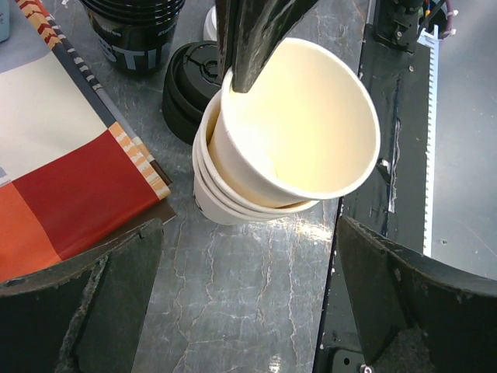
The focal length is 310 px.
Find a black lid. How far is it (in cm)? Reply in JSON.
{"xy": [190, 85], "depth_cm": 25.7}
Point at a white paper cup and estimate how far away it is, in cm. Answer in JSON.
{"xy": [296, 140], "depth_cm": 20.9}
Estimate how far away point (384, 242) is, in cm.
10.7
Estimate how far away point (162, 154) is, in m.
0.31
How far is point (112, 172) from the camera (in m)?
0.28
